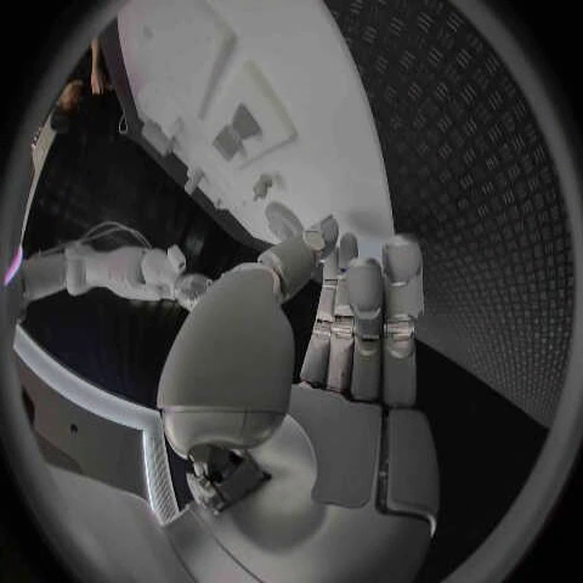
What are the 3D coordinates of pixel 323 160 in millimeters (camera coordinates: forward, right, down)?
(101, 21, -73)

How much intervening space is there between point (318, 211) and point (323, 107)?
0.09 metres

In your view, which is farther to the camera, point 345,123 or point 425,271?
point 425,271

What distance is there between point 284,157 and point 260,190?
32 millimetres

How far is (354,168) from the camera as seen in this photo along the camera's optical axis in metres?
0.09

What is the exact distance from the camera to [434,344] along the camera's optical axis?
204 mm

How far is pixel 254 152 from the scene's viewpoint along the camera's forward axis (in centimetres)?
12.5

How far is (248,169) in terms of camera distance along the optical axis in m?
0.17

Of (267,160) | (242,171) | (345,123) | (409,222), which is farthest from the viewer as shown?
(242,171)

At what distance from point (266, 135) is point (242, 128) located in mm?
19

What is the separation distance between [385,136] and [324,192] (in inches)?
2.67

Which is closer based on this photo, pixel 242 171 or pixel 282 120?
pixel 282 120

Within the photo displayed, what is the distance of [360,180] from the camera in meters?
0.10

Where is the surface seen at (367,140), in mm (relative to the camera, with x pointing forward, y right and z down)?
(70, 40, -66)

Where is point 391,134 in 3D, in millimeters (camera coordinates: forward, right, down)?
(61, 51, -65)

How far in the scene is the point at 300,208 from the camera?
173 mm

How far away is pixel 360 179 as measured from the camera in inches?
3.74

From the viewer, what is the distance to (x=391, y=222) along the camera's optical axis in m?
0.11

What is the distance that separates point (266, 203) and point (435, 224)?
19.8 centimetres

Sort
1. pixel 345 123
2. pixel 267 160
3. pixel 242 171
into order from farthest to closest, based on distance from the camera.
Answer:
pixel 242 171, pixel 267 160, pixel 345 123

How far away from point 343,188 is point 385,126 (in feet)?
0.18

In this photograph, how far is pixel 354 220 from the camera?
134 mm

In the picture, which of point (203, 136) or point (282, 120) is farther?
point (203, 136)
